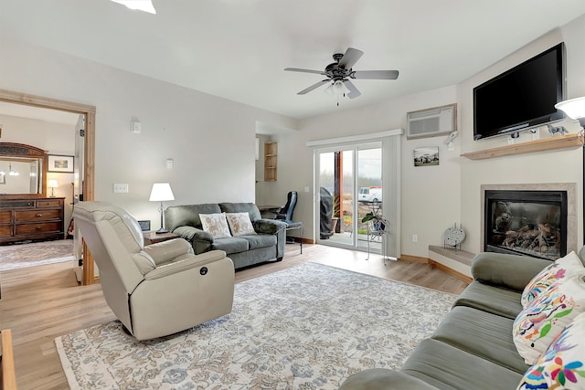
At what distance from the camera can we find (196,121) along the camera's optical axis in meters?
4.38

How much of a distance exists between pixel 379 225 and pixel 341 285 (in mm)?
1792

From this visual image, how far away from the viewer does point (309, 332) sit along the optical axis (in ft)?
7.23

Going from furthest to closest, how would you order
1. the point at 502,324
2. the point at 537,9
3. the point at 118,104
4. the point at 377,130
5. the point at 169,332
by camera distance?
the point at 377,130 > the point at 118,104 > the point at 537,9 > the point at 169,332 > the point at 502,324

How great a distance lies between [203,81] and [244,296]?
3.00m

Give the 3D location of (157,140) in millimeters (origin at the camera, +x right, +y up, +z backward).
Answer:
(-1932, 786, -3947)

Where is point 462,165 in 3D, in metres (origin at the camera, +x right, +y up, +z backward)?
(2.49, 0.43, -4.02)

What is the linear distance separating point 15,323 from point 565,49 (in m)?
5.48

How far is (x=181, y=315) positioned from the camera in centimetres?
203

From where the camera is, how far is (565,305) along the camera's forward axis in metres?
1.10

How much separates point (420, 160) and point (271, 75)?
2.67 metres

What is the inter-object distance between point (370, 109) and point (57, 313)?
512 cm

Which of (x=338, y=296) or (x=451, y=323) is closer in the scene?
(x=451, y=323)

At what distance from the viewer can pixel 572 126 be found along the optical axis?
2.56 meters

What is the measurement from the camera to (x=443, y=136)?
421cm

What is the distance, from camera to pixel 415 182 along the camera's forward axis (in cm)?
454

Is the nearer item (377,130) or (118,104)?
(118,104)

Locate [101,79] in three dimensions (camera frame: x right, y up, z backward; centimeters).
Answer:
(-236, 144, -341)

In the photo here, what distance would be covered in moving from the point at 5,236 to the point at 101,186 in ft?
12.8

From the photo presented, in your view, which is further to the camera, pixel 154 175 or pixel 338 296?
pixel 154 175

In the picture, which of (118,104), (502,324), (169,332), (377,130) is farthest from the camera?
(377,130)

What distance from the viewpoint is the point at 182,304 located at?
6.64ft

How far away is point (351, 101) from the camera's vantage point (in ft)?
16.0
